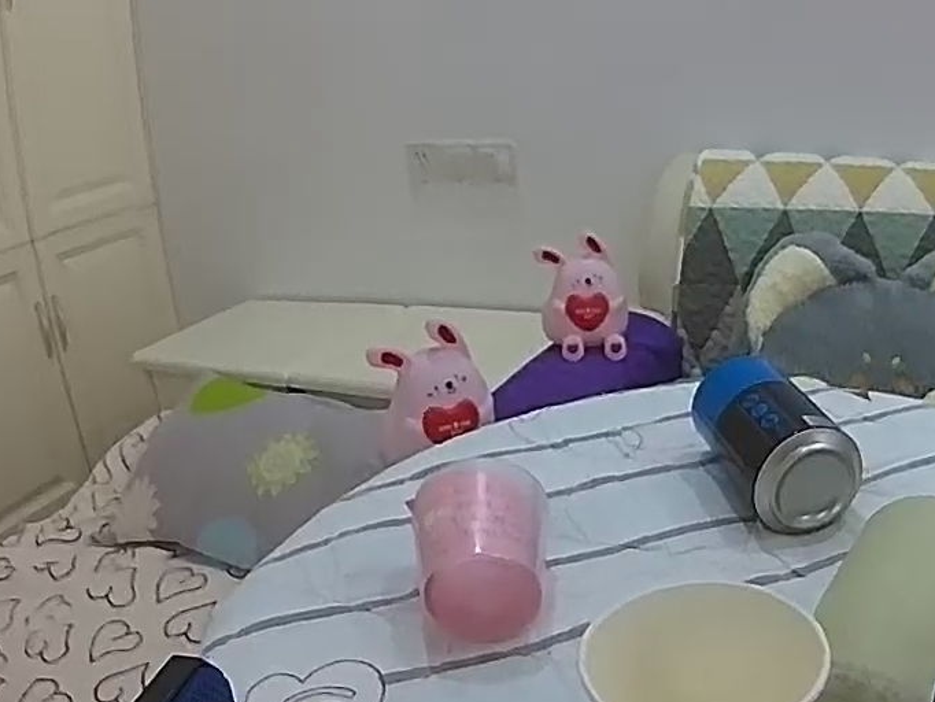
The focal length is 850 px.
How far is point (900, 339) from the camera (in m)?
0.98
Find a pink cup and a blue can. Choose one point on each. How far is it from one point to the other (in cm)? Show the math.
Pink cup: pixel (477, 514), depth ≈ 37.7 cm
Blue can: pixel (798, 465), depth ≈ 42.3 cm
Offset across the image ≈ 15.9 cm
Depth offset = 42.3 − 37.7 = 4.6 cm
Total distance = √(offset across the image² + depth offset²) = √(15.9² + 4.6²) = 16.6 cm
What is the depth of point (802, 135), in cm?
126.3
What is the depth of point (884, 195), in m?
1.13
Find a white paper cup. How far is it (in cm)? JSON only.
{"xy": [699, 676], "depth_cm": 26.5}
